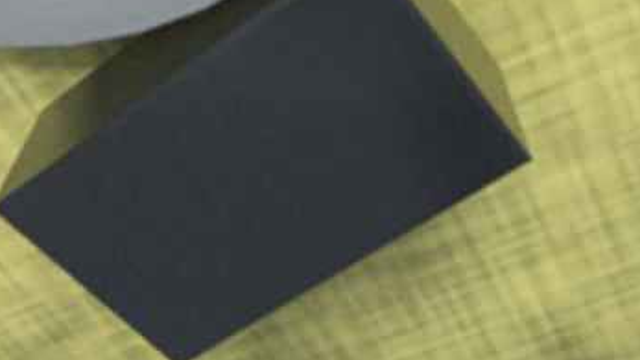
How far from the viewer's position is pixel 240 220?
0.17 meters

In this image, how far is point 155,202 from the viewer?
0.557 feet

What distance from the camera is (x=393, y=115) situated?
0.521 feet

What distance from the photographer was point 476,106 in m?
0.16

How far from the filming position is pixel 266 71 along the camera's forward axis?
15.4 centimetres

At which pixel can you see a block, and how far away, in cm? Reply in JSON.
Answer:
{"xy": [266, 139], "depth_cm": 16.2}

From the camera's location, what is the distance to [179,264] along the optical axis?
178mm

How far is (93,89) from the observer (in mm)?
186

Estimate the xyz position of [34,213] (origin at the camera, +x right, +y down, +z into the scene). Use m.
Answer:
(-0.054, 0.006, 0.171)

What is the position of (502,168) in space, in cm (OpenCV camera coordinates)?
(3.3, -0.2, 16.5)

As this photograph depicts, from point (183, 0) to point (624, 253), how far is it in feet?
0.44

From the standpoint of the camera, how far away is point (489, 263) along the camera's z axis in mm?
230
